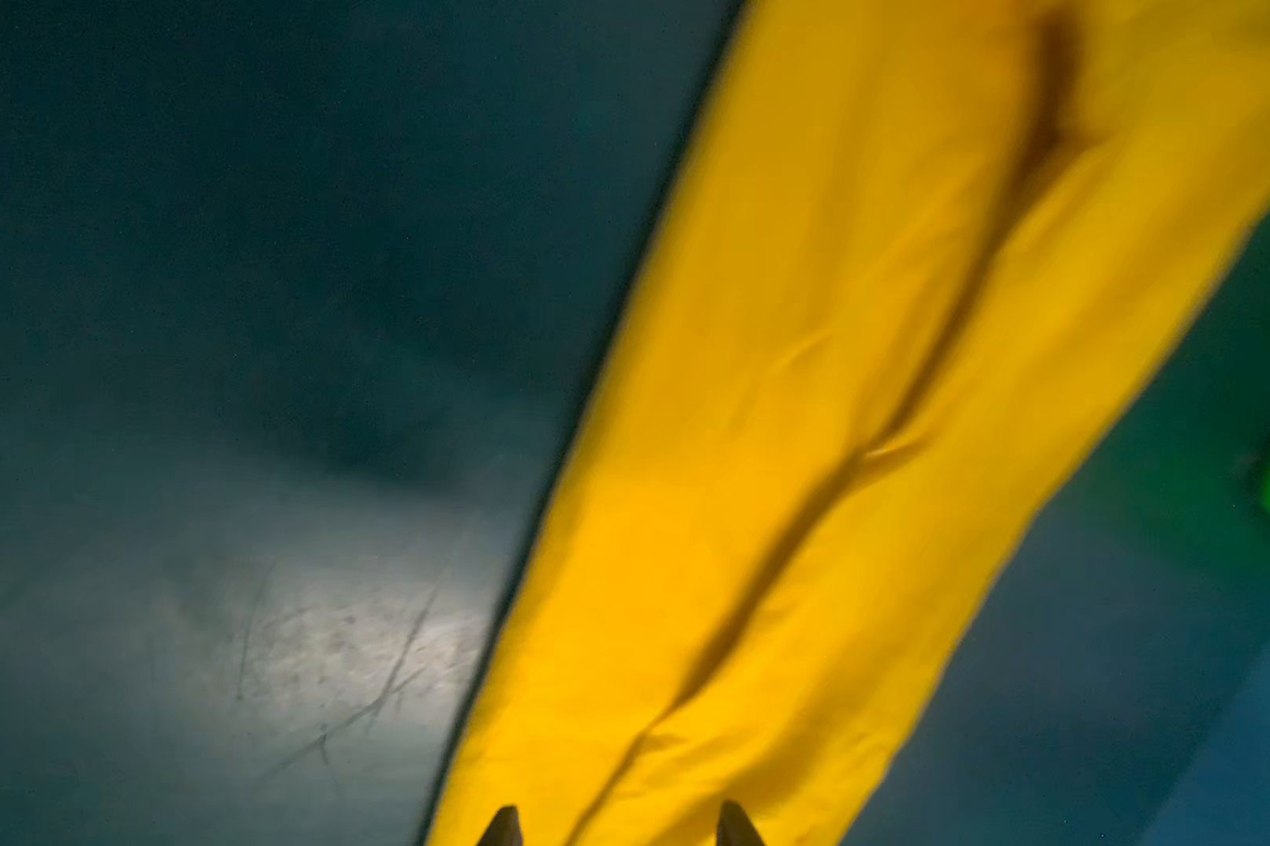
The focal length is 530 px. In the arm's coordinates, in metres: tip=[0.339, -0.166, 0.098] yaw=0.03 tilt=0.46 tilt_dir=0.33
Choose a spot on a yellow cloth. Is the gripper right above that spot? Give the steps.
Yellow cloth: pixel (932, 271)
Spot straight below the gripper: (514, 602)
Offset right in the image ≈ 0.135 m
Offset up in the image ≈ 0.085 m
Image right, in the arm's axes = (cos(yaw), sin(yaw)) = (cos(0.03), sin(0.03)) = (1.000, 0.030)
Image up, in the arm's axes = (-sin(yaw), cos(yaw)) = (-0.030, 1.000)
Move = offset right × image right + offset up × image up = 0.135 × (1.000, 0.030) + 0.085 × (-0.030, 1.000) = (0.132, 0.089) m
Goal = tip + move = (0.339, -0.166) + (0.132, 0.089) = (0.471, -0.077) m
Length of the move = √(0.132² + 0.089²) = 0.159 m
Lined up (within 0.02 m)? 0.159 ≥ 0.02, so no
